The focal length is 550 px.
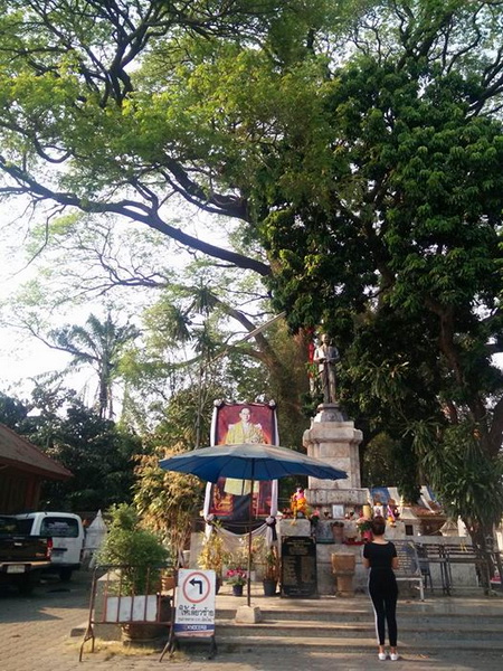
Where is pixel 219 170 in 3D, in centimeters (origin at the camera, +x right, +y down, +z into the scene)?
(-78, -406, 1359)

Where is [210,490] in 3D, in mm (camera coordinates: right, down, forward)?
(-857, 3250, 11594)

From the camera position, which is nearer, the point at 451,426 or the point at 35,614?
the point at 35,614

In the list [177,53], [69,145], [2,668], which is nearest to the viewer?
[2,668]

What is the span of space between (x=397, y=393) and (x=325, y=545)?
6333mm

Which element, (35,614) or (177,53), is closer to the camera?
(35,614)

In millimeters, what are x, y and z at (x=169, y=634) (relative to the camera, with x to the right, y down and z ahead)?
(-998, 3631, 6707)

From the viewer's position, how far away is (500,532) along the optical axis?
22406 mm

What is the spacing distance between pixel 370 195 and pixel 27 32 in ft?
31.6

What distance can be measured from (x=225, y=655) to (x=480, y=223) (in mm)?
11672

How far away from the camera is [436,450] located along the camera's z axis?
41.5 ft

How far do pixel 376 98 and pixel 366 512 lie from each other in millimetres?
11747

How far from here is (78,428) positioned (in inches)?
1024

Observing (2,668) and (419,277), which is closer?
(2,668)

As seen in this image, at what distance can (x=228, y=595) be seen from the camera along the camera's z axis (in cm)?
897

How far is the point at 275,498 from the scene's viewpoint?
11.6m

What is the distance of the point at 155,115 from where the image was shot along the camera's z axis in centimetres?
1123

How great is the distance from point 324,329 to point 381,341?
7.73ft

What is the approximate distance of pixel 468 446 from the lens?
12266 mm

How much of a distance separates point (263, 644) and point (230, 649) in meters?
0.40

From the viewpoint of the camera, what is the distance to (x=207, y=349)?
20828mm

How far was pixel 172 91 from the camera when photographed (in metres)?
12.8

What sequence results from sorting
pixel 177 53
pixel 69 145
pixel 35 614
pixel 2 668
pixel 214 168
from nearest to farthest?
pixel 2 668 → pixel 35 614 → pixel 69 145 → pixel 214 168 → pixel 177 53
